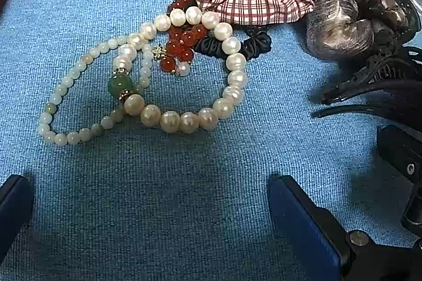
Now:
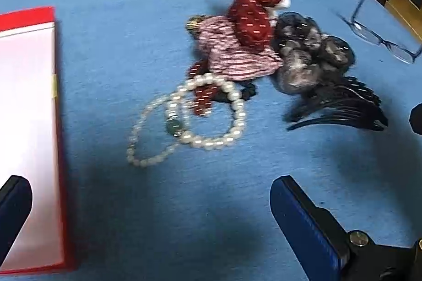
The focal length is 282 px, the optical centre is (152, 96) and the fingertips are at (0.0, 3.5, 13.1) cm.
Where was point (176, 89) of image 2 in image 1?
[140, 27]
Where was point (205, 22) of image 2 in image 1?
out of view
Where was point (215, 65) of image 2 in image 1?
out of view
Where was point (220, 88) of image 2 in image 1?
[210, 32]
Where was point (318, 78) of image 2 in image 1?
[367, 41]
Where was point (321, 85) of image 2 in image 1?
[370, 52]
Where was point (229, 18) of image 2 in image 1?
out of view
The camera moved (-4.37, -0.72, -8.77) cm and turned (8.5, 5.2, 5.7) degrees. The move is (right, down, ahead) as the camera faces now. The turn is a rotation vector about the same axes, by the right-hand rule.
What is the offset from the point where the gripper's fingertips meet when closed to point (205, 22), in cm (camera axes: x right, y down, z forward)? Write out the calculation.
In image 1: out of view, so can't triangulate
Estimated depth ≈ 27.5 cm
Right of the camera ≈ 5.4 cm
Down from the camera ≈ -7.5 cm
Offset = (right, down, depth) - fingertips = (5.4, -7.5, 27.5) - (0.0, 3.5, 13.1) = (5.4, -11.0, 14.4) cm
Between the fingers? no
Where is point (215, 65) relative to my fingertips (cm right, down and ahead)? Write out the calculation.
In image 1: out of view, so can't triangulate
Estimated depth ≈ 23.5 cm
Right of the camera ≈ 5.4 cm
Down from the camera ≈ -2.7 cm
Offset = (right, down, depth) - fingertips = (5.4, -2.7, 23.5) - (0.0, 3.5, 13.1) = (5.4, -6.2, 10.4) cm
Between the fingers? no
